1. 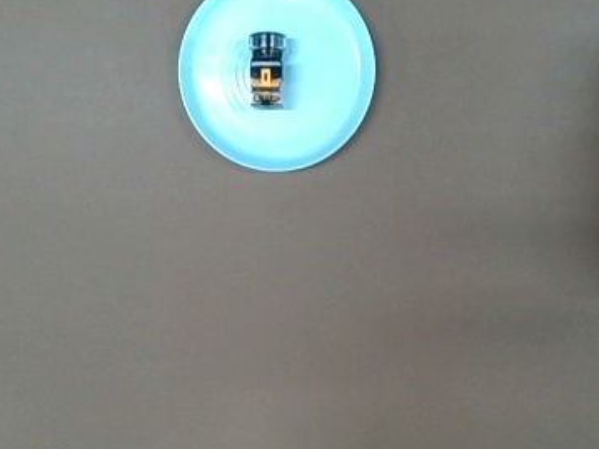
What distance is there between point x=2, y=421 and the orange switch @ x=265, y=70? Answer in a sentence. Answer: Taking depth into account, point x=2, y=421 and the orange switch @ x=265, y=70 are 469 millimetres apart.
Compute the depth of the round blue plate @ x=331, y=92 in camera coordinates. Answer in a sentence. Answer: Seen from the camera, the round blue plate @ x=331, y=92 lies at a depth of 620 millimetres.
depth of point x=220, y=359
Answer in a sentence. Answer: The distance between the lens and point x=220, y=359 is 670 millimetres.
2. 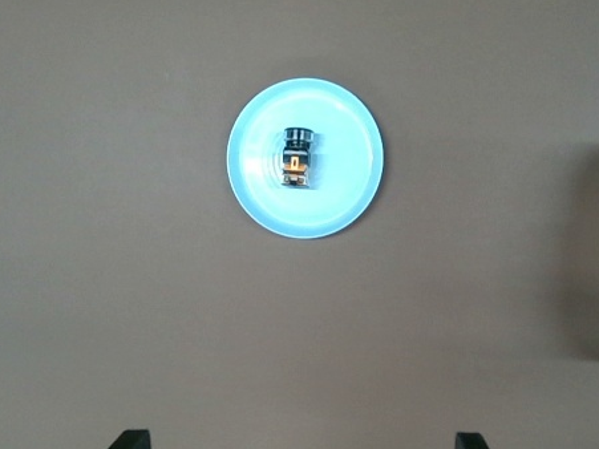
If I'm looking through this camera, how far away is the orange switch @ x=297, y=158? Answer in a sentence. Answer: The orange switch @ x=297, y=158 appears at a camera distance of 599 millimetres.
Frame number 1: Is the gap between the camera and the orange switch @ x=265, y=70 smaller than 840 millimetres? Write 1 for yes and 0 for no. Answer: 1
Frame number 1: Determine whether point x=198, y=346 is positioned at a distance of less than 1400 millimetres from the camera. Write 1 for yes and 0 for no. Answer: 1
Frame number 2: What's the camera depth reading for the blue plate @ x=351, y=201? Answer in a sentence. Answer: From where the picture was taken, the blue plate @ x=351, y=201 is about 614 millimetres away.
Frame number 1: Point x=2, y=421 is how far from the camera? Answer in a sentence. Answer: In camera coordinates, point x=2, y=421 has a depth of 693 millimetres.
